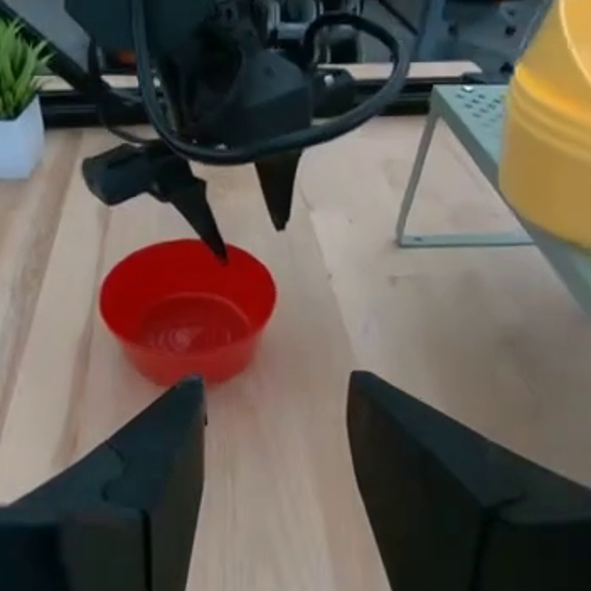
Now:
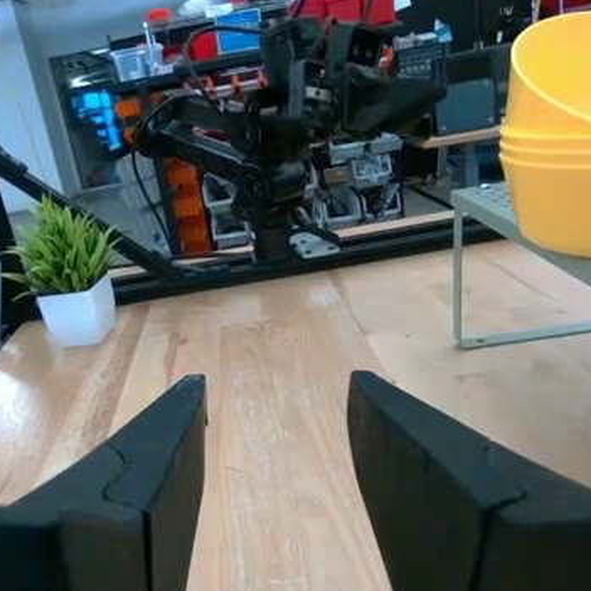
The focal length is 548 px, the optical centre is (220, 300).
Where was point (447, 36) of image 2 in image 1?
out of view
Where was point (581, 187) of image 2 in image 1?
[577, 174]
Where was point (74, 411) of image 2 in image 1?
[1, 265]
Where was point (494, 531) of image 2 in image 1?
on the gripper
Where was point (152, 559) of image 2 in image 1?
on the gripper
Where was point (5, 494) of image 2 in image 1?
out of view
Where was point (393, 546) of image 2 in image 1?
on the gripper
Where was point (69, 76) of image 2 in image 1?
out of view
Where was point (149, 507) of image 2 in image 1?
on the gripper
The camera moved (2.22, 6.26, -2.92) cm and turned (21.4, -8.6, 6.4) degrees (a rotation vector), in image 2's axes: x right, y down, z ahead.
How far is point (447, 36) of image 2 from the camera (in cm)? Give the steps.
Match in image 1: out of view, so can't triangulate
Depth by eye ≈ 386.5 cm
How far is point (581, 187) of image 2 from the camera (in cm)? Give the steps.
Match in image 1: (577, 174)
Lens distortion: small
With the camera's turn undone = (577, 174) rotated by (-21.4, 8.6, -6.4) degrees = (687, 331)
Shift in y = 331 − 187 = 144 px
Pixels from centre = 331 − 300 = 31 px
Depth = (focal length × move down − pixels from centre × move ahead) ÷ shift = (548 × 6.26 − 31 × (-2.92)) ÷ 144 = (3430.48 − (-90.52)) ÷ 144 = 3521 ÷ 144 = 24.5 cm
